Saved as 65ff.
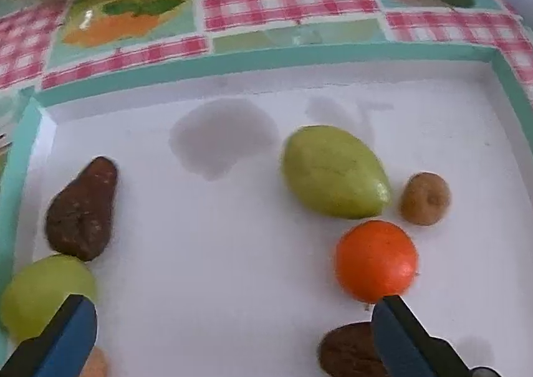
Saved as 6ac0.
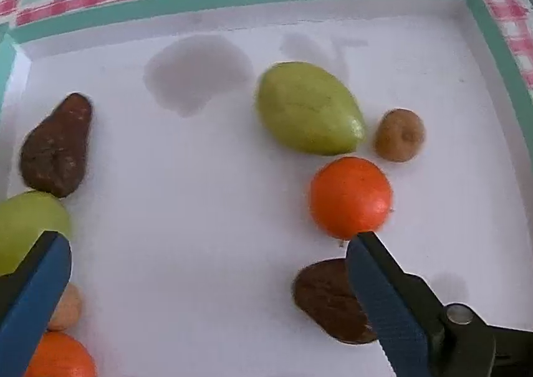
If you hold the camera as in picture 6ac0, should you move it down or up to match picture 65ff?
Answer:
up
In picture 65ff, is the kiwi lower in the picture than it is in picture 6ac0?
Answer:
yes
